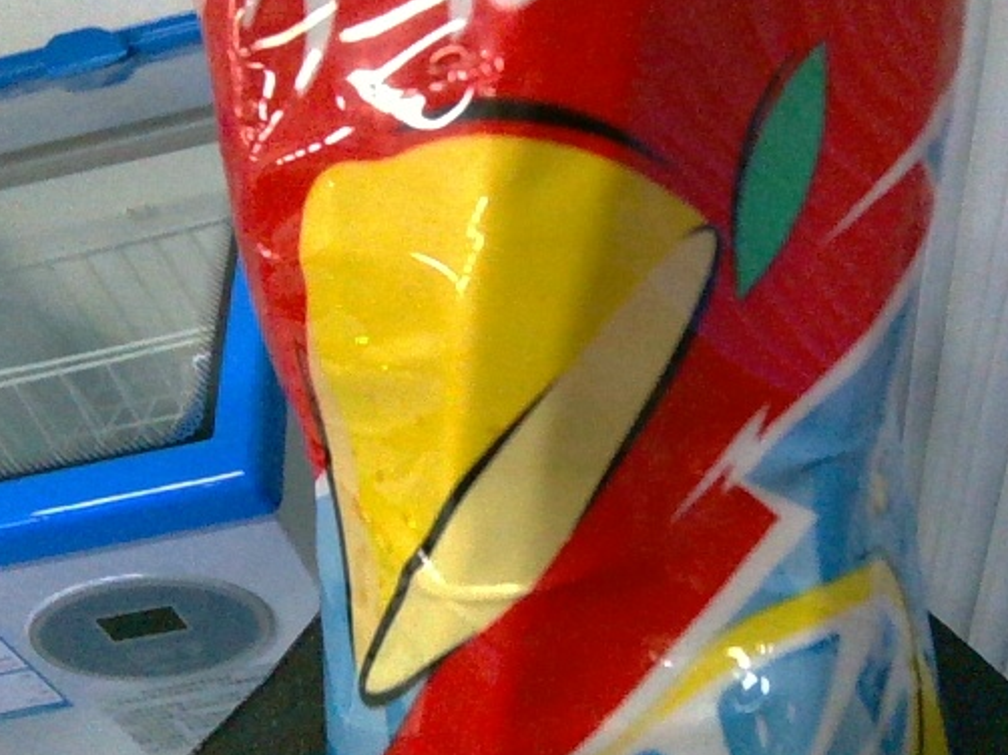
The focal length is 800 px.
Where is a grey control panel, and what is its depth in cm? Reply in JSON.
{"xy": [145, 629], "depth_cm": 37.7}
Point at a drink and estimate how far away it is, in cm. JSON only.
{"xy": [597, 344], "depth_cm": 6.0}
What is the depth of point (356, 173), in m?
0.061
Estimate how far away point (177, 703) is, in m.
0.415
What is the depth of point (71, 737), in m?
0.423
